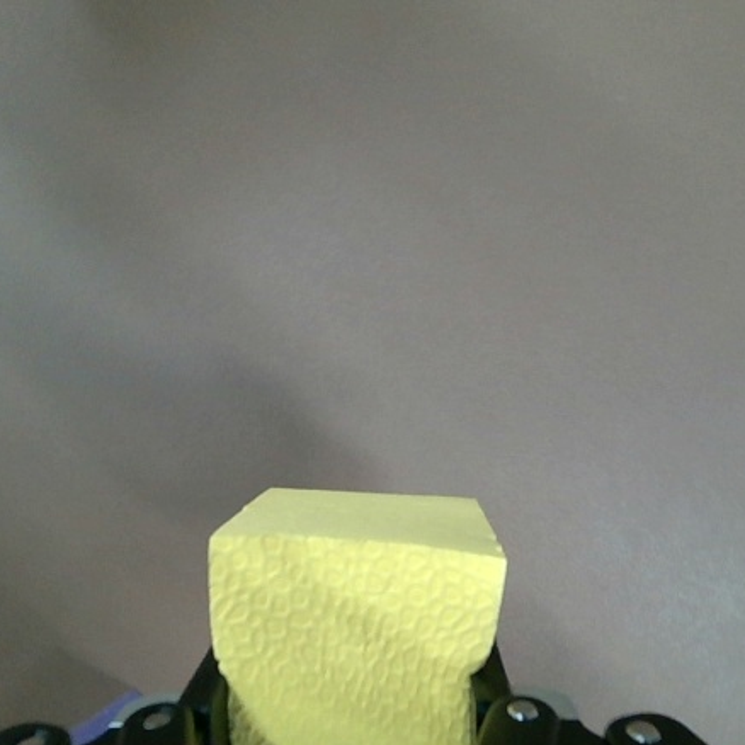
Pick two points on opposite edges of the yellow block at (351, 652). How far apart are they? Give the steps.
True size ≈ 5.6 cm
Endpoints: (216, 652), (489, 652)
Apparent size = 489 − 216 = 273 px
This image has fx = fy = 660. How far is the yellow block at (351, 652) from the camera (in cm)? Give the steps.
Distance from the camera = focal length × true size / apparent size = 660 × 5.6 / 273 = 13.5 cm
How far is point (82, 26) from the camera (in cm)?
34.6
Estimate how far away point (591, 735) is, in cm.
11.5
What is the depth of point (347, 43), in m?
0.333
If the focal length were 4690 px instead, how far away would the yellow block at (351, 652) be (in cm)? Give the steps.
Distance from the camera = focal length × true size / apparent size = 4690 × 5.6 / 273 = 96.2 cm
